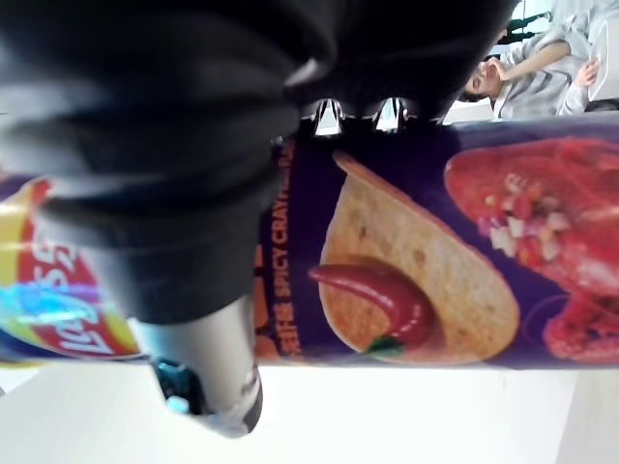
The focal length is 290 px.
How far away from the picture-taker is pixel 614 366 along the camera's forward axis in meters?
0.079

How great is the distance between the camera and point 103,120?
0.138 ft

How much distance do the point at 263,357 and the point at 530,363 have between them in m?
0.075

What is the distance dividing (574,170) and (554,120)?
0.019m

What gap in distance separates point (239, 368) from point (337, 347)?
27 millimetres

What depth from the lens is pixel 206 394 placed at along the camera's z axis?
2.79 inches

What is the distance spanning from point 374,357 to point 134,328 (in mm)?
61

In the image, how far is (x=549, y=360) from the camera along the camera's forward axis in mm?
79

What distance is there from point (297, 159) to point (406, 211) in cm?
3.2

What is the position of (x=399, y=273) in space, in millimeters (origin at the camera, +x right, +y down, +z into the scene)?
(25, 8, 75)

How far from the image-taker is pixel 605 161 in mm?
70

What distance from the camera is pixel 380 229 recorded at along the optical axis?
0.075m

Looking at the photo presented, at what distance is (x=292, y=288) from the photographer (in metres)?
0.078

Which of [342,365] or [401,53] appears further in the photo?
[342,365]

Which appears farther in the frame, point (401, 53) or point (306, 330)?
point (306, 330)

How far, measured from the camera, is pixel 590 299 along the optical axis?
7.1cm

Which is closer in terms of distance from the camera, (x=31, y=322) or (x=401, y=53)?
(x=401, y=53)

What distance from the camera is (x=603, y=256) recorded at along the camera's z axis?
0.068 meters

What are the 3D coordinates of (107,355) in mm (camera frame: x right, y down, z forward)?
(-60, 35, 90)

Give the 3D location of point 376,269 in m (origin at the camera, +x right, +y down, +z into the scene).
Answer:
(0.019, 0.007, 0.075)

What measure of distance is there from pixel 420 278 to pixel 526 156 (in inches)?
1.59
